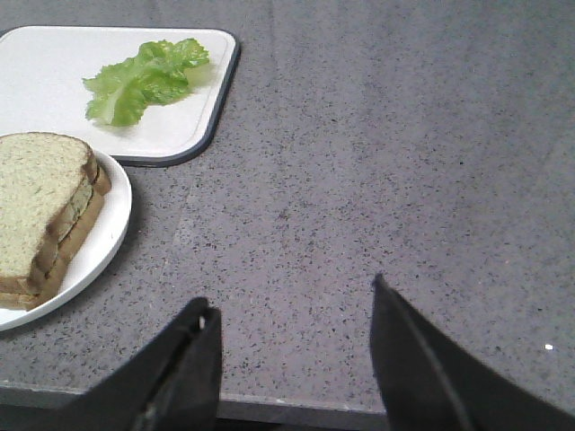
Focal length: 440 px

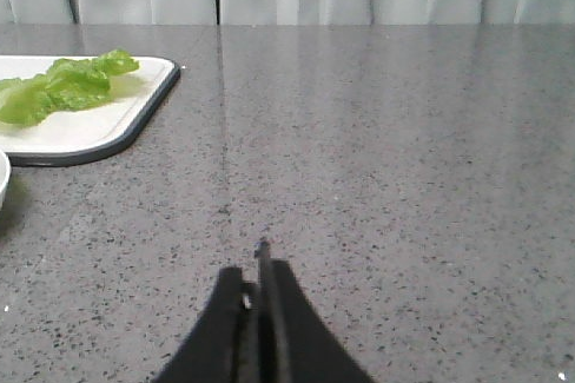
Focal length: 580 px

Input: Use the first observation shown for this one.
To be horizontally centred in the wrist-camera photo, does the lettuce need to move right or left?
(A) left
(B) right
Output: B
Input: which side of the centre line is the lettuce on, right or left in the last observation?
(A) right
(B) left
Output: B
